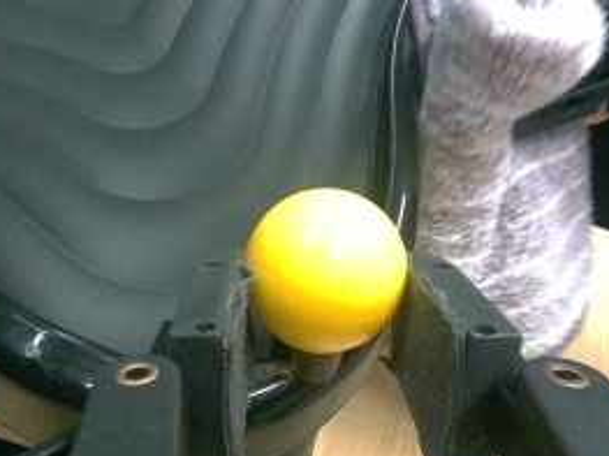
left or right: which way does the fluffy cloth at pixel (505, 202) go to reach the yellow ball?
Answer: Left
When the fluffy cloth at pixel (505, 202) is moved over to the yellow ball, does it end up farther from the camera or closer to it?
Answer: Closer
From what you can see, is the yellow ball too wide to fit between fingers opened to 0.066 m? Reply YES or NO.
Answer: NO
